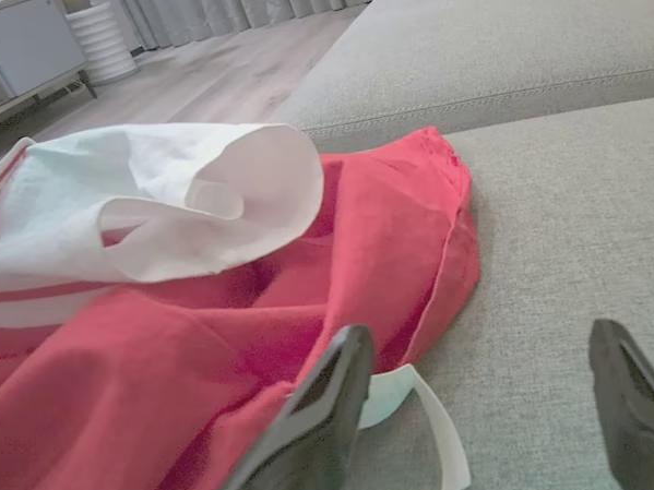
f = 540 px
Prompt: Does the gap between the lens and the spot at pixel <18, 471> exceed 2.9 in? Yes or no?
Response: Yes.

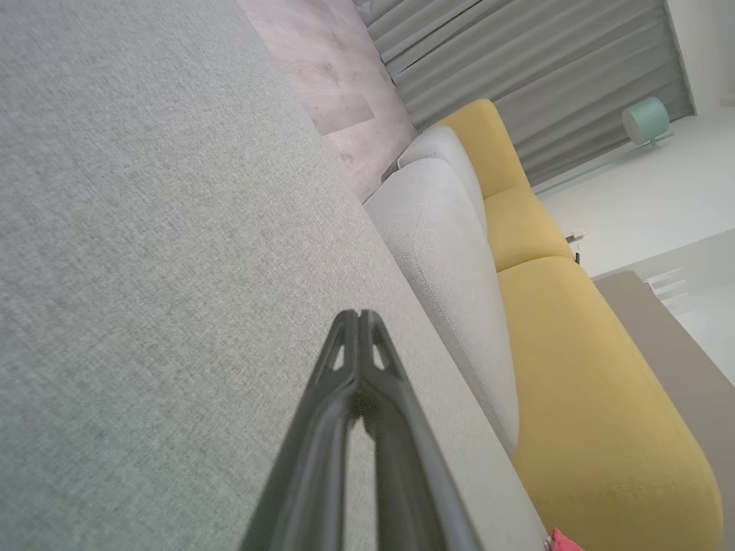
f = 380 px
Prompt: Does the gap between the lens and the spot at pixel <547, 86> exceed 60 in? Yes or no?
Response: Yes.

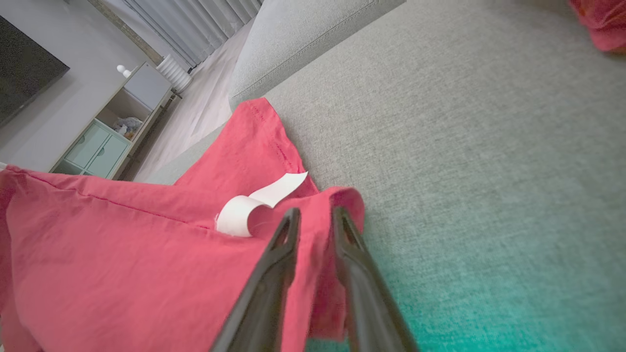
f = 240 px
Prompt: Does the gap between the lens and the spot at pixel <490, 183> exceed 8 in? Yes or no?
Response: No.

